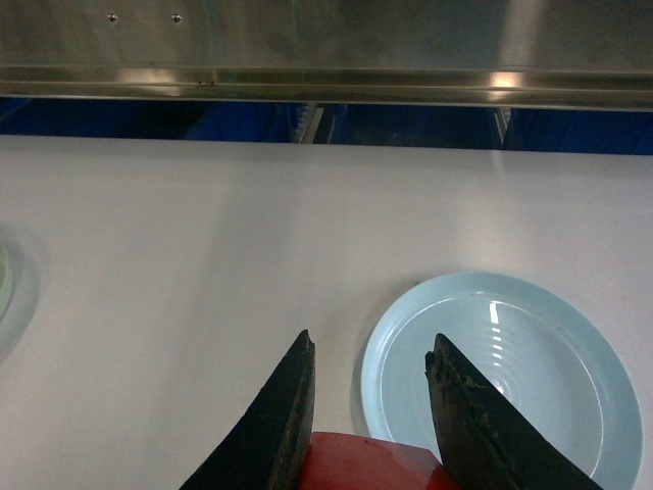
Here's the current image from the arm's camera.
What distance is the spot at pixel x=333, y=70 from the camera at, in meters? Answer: 0.348 m
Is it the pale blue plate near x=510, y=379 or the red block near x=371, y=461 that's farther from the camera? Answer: the pale blue plate
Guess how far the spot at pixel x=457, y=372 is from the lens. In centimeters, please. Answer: 8.2 cm
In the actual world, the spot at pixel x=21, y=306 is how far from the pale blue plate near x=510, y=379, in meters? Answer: 0.415 m
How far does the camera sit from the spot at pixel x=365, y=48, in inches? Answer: 12.9 in
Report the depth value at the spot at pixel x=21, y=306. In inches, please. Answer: 14.2 in
